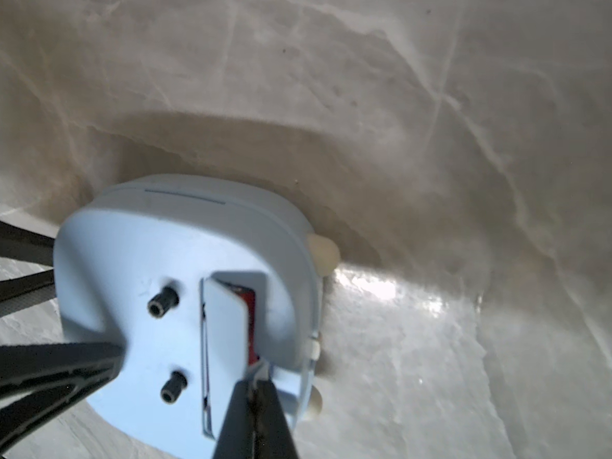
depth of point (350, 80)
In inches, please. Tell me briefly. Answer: Approximately 4.3 inches.
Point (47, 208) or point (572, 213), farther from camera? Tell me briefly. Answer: My answer is point (47, 208).
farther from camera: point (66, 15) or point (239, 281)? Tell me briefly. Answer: Looks like point (66, 15).
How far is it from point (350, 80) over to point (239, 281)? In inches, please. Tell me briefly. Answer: Roughly 2.6 inches in a straight line.
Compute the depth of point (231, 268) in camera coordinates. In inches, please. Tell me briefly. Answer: Looks like 3.8 inches.
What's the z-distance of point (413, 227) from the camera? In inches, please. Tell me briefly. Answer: About 4.8 inches.
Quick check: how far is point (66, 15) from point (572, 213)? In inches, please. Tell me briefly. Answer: Approximately 7.1 inches.
